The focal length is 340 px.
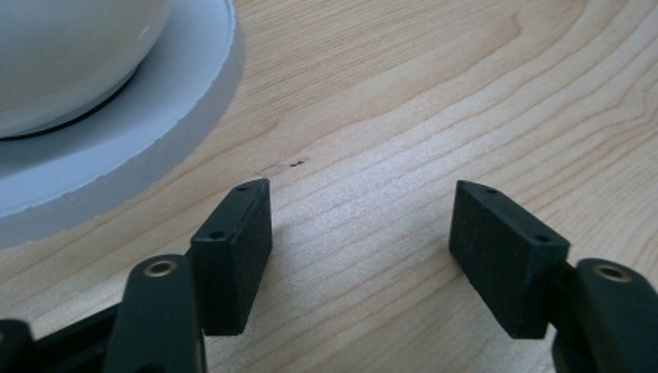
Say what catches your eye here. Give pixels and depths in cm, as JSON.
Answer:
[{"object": "bowl", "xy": [73, 53], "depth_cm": 7.9}]

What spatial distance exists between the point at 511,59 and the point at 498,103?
2.9 cm

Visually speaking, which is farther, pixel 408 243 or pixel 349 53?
pixel 349 53

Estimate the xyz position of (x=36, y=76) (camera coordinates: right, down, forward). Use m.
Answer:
(-0.067, -0.025, 0.077)

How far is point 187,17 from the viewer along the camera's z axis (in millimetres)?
145

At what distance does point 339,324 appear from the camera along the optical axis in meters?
0.095

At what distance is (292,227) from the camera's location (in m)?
0.110

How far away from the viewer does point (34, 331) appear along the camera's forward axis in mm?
94

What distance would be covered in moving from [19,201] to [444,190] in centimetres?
13.3

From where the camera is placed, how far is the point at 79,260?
104mm

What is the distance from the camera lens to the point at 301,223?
111 mm

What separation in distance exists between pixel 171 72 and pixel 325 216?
8.1cm

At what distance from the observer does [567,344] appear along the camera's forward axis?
0.202 feet

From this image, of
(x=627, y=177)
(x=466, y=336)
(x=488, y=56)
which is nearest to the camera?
(x=466, y=336)

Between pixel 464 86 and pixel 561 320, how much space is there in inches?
4.12

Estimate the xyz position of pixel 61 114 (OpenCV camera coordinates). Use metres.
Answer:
(-0.077, -0.021, 0.096)

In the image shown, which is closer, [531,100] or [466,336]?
[466,336]

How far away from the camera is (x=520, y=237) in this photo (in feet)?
0.214
